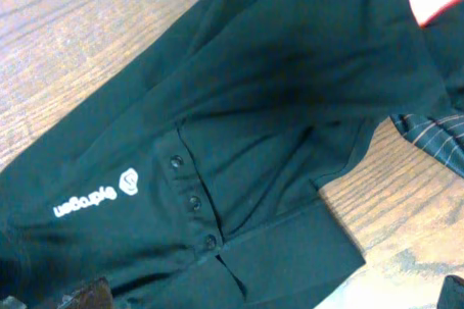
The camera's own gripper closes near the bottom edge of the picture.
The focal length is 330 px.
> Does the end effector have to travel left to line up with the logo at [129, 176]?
yes
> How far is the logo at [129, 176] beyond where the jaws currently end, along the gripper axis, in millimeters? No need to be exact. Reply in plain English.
Along the tool axis, the logo at [129, 176] sits beyond the tool tip by 216 mm.
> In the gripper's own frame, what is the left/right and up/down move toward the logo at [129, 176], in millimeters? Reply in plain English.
In the end effector's frame, pointing the fingers straight at the logo at [129, 176] calls for a shift of 139 mm to the left and 56 mm down.
